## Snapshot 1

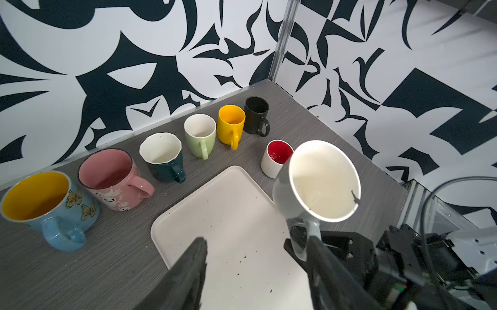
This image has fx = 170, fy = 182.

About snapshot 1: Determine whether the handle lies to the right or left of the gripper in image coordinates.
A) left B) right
A
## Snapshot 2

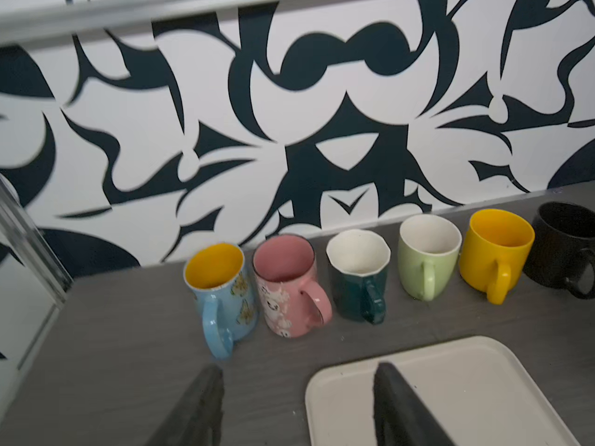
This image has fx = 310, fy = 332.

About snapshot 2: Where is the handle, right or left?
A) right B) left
A
